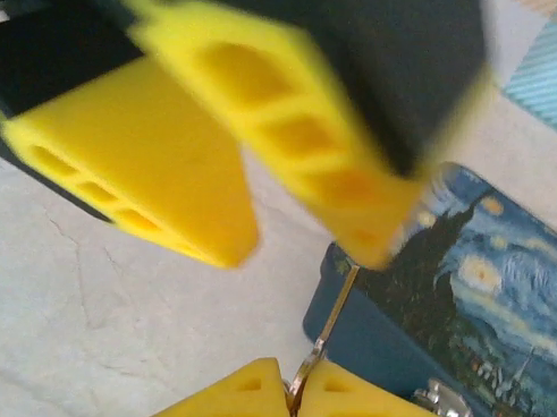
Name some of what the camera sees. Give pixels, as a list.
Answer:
- key (327, 328)

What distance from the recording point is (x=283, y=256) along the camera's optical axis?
30.4 cm

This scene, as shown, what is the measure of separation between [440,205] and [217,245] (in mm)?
174

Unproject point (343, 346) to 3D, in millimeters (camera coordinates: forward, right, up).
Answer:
(238, 35, -74)

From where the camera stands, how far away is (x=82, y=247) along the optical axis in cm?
28.4

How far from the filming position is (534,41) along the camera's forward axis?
0.479 meters

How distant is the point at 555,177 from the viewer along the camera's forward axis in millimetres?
415

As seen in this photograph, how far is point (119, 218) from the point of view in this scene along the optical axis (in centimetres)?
11.0

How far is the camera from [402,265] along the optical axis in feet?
0.715

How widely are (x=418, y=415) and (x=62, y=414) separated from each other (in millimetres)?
210

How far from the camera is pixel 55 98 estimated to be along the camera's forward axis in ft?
0.295

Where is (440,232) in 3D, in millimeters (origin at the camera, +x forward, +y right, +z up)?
(237, 87, -13)

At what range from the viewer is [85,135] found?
3.66 inches

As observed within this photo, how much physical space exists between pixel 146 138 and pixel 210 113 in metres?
0.020

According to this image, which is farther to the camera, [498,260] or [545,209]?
[545,209]

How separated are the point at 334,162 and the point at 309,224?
0.266 m

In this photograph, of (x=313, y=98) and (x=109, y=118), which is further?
(x=109, y=118)

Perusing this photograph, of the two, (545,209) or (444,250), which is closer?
(444,250)
